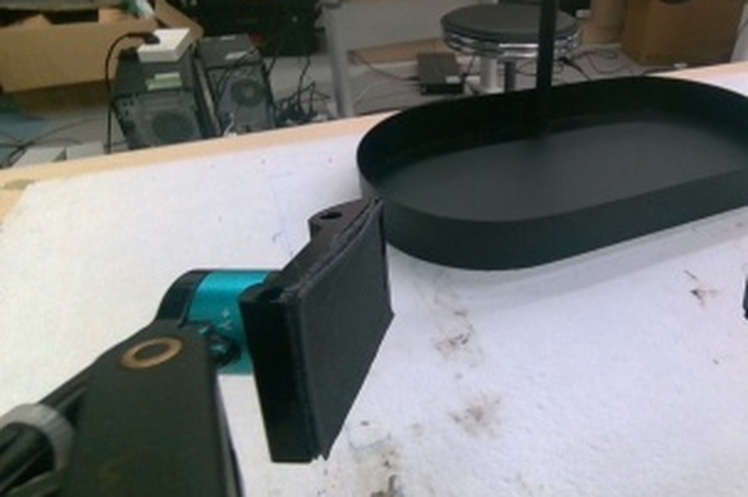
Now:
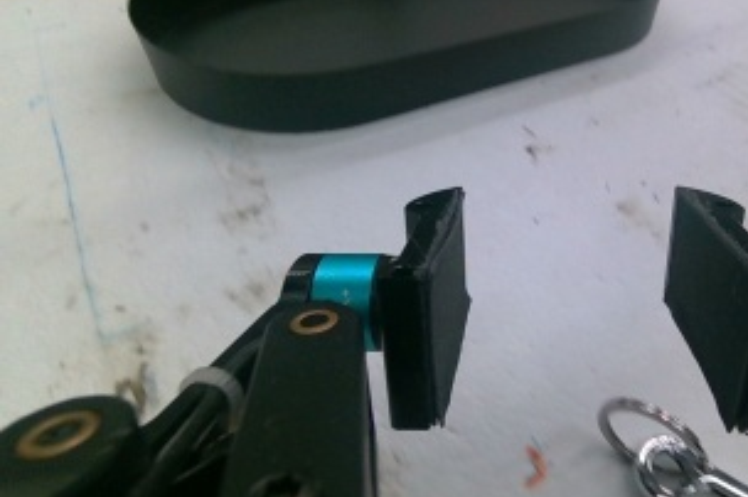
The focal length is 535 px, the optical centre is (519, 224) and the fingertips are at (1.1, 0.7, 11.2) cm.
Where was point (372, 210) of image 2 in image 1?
[565, 344]
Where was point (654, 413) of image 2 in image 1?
out of view
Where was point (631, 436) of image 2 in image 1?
out of view
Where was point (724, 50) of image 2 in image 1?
out of view
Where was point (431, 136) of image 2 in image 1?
[604, 277]
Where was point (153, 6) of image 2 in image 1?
[365, 155]
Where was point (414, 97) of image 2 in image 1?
[586, 241]
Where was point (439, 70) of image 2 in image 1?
[610, 218]
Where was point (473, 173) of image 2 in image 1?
[648, 313]
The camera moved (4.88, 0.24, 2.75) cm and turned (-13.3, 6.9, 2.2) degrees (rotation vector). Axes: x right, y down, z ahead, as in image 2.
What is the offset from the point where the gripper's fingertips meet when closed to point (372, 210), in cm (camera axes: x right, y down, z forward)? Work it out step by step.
Same point in image 1: (565, 344)
Lens distortion: small
With the camera's turn undone = (565, 344) rotated by (13.3, -6.9, -2.2) degrees = (502, 217)
Shift in x = 502 - 372 = 130 px
Pixels from centre = 502 - 519 = -17 px
Depth = (focal length × move right - pixels from centre × move ahead) / shift = (535 × 4.88 - (-17) × 2.75) / 130 = (2610.8 - (-46.75)) / 130 = 2657.55 / 130 = 20.4 cm
Right of the camera = (x - centre x) × depth / focal length = (372 - 519) × 20.4 / 535 = -5.6 cm
Down from the camera = (y - centre y) × depth / focal length = (210 - 224) × 20.4 / 535 = -0.5 cm
Offset = (right, down, depth) - fingertips = (-5.6, -0.5, 20.4) - (1.1, 0.7, 11.2) = (-6.7, -1.2, 9.2) cm
Between the fingers? no
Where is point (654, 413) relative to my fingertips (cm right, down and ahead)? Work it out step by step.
Same point in image 1: out of view, so can't triangulate
Depth ≈ 15.9 cm
Right of the camera = (x - centre x) × depth / focal length = (654 - 519) × 15.9 / 535 = 4.0 cm
Down from the camera = (y - centre y) × depth / focal length = (413 - 224) × 15.9 / 535 = 5.6 cm
Offset = (right, down, depth) - fingertips = (4.0, 5.6, 15.9) - (1.1, 0.7, 11.2) = (2.9, 4.9, 4.7) cm
Between the fingers? no
